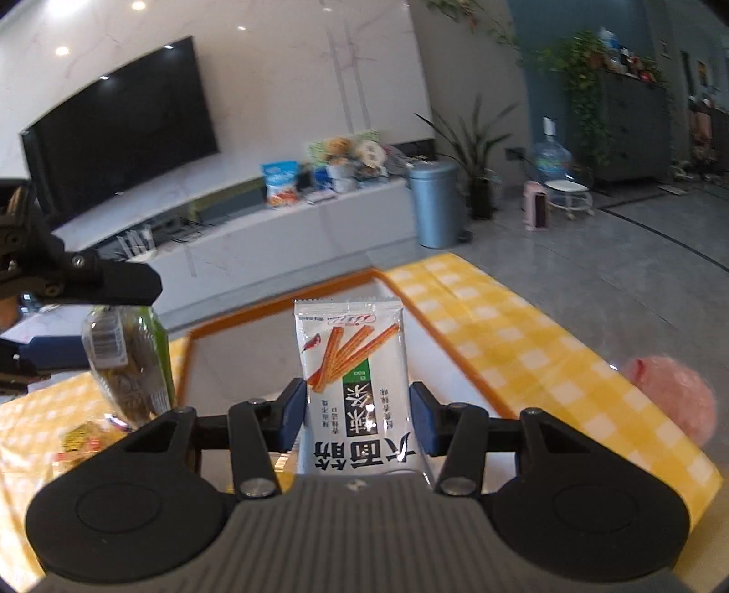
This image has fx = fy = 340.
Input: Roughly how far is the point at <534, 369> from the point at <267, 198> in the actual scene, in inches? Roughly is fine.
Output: 67 inches.
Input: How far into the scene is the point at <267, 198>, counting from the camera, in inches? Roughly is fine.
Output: 69 inches.
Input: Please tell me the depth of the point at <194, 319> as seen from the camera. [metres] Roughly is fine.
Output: 1.49 metres.
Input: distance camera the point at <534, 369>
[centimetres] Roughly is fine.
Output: 33 centimetres.
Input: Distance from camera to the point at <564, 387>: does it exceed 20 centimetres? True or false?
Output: True.
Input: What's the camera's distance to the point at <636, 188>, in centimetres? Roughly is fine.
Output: 198 centimetres.
